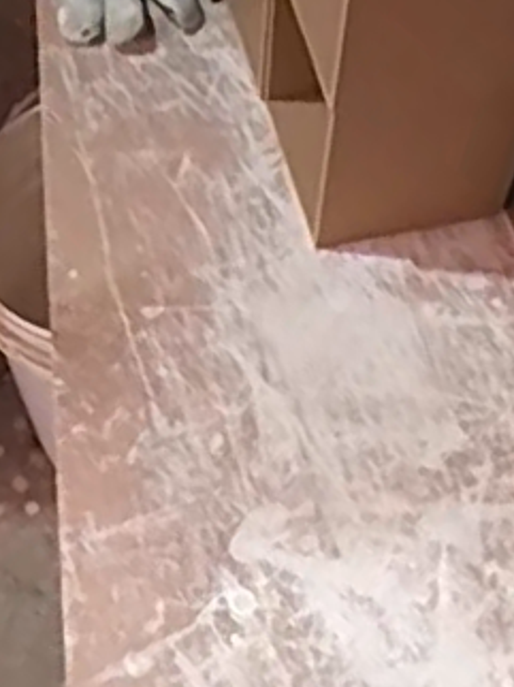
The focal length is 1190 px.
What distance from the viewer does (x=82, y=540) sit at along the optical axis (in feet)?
1.817

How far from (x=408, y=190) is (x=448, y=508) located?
0.170 m

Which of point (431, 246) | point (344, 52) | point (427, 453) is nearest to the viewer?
point (344, 52)

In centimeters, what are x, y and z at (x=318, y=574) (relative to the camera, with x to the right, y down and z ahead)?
(2.8, 10.7, 55.3)

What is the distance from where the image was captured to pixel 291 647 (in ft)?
1.752

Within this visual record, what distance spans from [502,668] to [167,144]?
341 mm

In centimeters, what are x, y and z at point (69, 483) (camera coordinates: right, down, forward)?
(-9.1, 6.8, 57.5)

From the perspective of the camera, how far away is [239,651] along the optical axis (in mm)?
532

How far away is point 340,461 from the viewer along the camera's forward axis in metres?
0.583

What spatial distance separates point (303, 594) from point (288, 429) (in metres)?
0.085

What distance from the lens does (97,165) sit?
674mm

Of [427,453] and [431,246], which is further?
[431,246]

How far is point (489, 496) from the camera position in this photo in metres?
0.577

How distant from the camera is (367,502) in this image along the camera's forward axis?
0.572 metres

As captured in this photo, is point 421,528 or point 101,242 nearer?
point 421,528

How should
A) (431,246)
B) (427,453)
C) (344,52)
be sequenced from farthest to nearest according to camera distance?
(431,246)
(427,453)
(344,52)

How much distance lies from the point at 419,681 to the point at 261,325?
0.649 feet

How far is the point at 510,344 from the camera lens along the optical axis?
623 mm

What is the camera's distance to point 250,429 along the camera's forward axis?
0.591m

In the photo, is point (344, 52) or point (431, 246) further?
point (431, 246)

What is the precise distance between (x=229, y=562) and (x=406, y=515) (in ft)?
0.287

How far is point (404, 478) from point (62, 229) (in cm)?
22.8

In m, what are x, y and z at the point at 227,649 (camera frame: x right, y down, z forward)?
(-0.013, 0.137, 0.532)
